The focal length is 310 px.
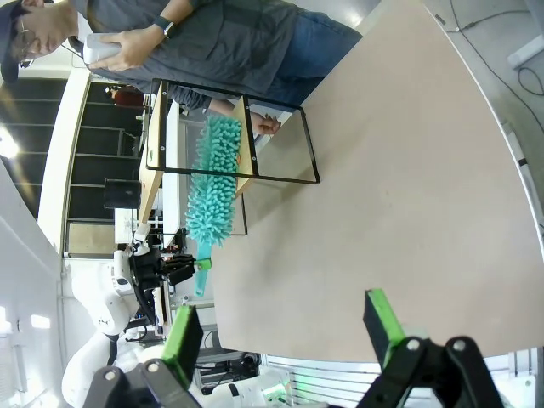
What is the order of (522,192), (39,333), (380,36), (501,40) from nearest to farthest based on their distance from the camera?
(522,192)
(380,36)
(501,40)
(39,333)

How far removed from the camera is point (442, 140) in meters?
0.394

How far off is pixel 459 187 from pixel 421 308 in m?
0.194

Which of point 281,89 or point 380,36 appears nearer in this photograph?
point 380,36

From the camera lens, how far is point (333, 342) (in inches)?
24.20

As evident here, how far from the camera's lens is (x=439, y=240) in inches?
15.88

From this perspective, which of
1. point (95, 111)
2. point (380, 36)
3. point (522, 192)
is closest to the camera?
point (522, 192)

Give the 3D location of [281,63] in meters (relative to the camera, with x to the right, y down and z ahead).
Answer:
(0.039, -0.398, 0.757)

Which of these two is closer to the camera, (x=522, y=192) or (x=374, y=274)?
(x=522, y=192)

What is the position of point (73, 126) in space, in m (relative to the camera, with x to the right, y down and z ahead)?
(-2.957, -1.335, 3.971)

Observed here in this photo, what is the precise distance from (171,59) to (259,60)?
0.717 ft

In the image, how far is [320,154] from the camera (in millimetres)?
714

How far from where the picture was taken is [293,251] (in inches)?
31.54

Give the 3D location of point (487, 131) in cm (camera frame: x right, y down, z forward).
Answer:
(28.3, -10.6, 31.8)

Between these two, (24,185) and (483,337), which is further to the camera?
(24,185)

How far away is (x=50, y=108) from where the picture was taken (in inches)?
149.81

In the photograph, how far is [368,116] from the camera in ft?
1.803

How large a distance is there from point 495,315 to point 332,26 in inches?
30.57

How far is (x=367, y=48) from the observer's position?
529 millimetres

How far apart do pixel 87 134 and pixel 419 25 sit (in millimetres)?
4930

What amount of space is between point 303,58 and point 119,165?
4.304 meters

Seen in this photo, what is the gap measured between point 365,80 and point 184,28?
41.3 centimetres

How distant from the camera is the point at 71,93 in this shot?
13.094 ft
